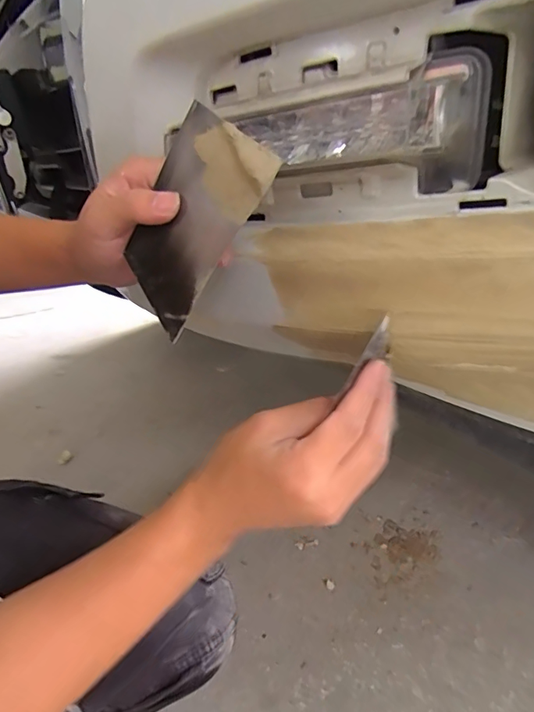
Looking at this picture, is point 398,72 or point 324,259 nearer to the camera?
point 398,72

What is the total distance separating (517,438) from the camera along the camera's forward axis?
0.450 meters

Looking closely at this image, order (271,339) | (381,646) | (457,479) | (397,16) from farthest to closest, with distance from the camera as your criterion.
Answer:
(457,479) → (381,646) → (271,339) → (397,16)

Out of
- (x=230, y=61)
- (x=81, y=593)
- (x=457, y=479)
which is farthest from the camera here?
(x=457, y=479)

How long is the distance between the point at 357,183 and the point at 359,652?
23.59 inches

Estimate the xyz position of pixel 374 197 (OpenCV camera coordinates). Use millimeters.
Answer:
(67, -100, 301)

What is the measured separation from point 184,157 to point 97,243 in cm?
8.1

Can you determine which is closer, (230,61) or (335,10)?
(335,10)

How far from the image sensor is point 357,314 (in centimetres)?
31.0

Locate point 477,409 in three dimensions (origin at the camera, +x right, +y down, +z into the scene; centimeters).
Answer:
(20.3, 5.1, 46.1)

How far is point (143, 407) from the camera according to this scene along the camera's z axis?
1.237 m

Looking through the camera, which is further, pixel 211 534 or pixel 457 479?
pixel 457 479

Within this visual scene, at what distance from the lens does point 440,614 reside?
2.193 feet

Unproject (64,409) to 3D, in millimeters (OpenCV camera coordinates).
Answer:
(-534, 141, 1262)

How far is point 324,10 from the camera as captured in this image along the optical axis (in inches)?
10.54

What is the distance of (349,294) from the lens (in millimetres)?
305

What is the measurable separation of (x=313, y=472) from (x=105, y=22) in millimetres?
369

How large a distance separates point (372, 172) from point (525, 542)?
71.4cm

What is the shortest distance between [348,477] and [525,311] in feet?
0.438

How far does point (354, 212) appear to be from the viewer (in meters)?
0.313

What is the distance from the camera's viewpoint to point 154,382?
1339 mm

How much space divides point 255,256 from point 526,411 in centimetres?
25.8

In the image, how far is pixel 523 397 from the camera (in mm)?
377
